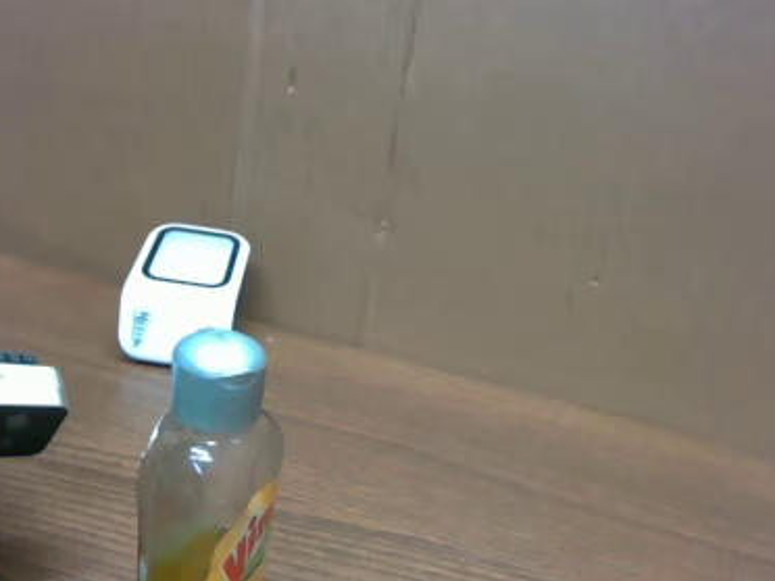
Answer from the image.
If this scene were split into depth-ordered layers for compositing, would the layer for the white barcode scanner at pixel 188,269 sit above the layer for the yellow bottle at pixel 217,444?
no

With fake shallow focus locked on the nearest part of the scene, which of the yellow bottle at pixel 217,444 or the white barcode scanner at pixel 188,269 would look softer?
the white barcode scanner

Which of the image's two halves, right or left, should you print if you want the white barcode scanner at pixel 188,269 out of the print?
right

